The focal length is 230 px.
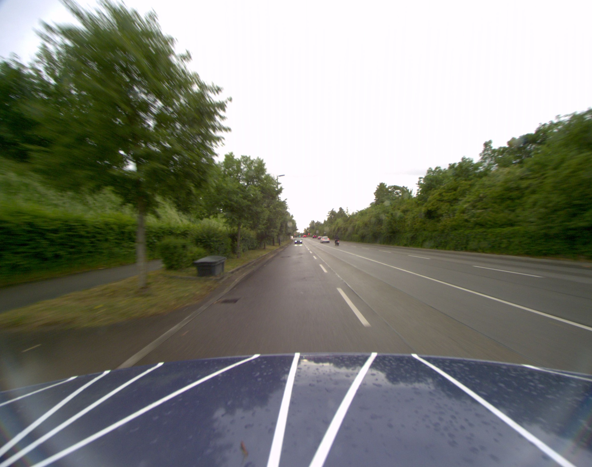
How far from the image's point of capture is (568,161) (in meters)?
9.61

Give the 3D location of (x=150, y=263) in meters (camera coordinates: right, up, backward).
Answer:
(-6.99, -1.46, -10.97)

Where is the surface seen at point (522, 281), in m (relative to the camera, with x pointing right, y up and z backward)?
(7.32, -1.55, -7.25)

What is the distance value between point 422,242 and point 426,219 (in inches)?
106

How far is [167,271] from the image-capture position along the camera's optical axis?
8.02 m

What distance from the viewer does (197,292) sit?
21.4ft

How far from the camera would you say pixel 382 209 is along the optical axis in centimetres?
3424

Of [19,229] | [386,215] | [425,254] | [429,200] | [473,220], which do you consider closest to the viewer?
[19,229]

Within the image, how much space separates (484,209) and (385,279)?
1220 cm

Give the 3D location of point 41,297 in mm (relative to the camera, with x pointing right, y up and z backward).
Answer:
(-5904, -1498, -5295)

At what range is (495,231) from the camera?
13584mm

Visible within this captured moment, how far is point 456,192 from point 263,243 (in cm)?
1913

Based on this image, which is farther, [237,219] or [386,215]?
[386,215]

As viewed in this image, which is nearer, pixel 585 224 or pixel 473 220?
pixel 585 224

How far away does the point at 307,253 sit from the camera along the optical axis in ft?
72.5

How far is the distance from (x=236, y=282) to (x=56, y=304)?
4.41m

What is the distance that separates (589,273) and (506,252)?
434 centimetres

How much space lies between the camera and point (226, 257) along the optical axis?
12632 mm

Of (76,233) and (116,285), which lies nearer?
(116,285)

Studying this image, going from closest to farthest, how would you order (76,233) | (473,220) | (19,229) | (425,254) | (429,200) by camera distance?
1. (19,229)
2. (76,233)
3. (473,220)
4. (425,254)
5. (429,200)

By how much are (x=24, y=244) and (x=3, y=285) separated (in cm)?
112

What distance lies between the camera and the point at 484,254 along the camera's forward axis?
1394 centimetres

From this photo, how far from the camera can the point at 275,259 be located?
17.1 m
